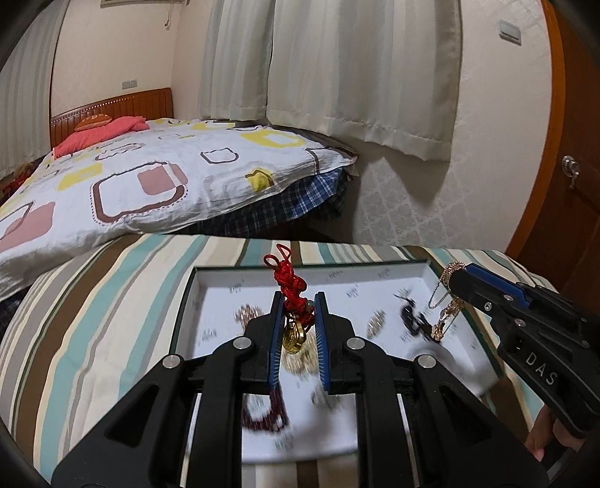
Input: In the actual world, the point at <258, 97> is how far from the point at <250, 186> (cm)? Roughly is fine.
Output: 72 centimeters
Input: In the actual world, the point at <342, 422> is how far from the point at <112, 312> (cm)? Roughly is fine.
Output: 29 centimeters
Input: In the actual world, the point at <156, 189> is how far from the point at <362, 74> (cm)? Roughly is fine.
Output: 76 centimeters
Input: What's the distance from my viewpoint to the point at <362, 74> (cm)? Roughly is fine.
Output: I'd say 64 centimeters.
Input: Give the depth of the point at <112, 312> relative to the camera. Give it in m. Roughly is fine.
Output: It's roughly 0.21 meters from the lens.
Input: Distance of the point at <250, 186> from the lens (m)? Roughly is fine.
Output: 0.60 meters, roughly.
